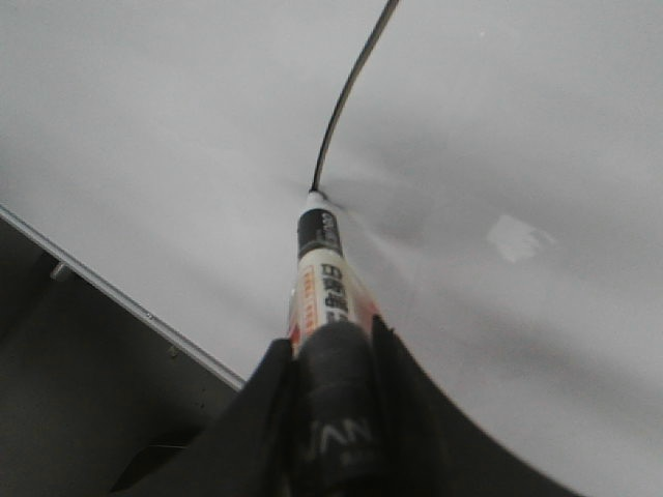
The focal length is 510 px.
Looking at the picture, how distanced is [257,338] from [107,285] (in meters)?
0.162

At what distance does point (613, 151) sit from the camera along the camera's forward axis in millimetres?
156

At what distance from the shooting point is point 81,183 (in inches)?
13.19

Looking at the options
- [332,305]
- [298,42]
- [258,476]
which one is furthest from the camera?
[298,42]

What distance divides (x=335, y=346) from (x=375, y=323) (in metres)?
0.015

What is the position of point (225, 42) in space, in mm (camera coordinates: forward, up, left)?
(204, 77, 41)

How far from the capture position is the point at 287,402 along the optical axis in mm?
86

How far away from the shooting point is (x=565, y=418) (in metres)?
0.207

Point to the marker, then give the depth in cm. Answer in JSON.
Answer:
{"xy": [322, 283], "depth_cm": 13.8}

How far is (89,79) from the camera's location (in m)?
0.268

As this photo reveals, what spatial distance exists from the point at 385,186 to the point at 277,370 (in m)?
0.123

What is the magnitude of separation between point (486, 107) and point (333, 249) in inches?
2.72

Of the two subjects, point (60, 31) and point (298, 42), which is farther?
point (60, 31)

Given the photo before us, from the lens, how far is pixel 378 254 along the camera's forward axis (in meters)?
0.220

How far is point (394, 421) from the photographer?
0.262 ft

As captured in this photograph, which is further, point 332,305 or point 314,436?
point 332,305

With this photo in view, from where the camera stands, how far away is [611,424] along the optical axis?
196 millimetres

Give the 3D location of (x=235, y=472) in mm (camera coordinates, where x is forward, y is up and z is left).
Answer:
(66, -30, 12)
